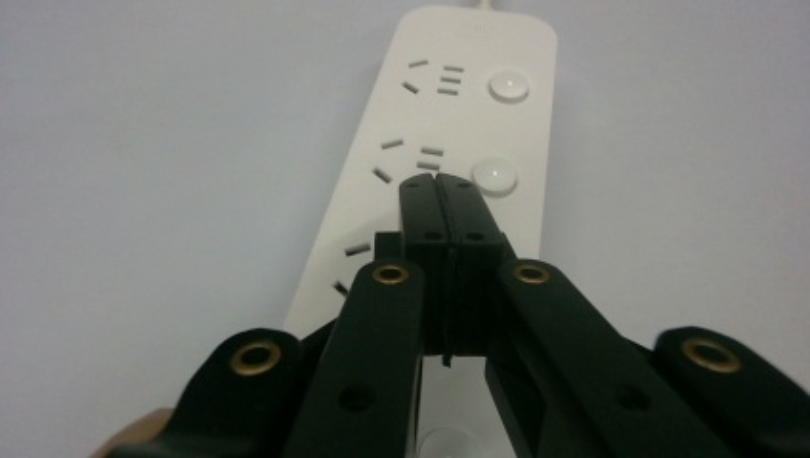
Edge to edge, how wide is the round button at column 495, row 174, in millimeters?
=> 14 mm
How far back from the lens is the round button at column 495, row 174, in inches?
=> 5.4 in
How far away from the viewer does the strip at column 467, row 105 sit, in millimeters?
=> 158 mm
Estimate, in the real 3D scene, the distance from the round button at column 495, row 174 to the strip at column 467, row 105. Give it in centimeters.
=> 3.6 cm
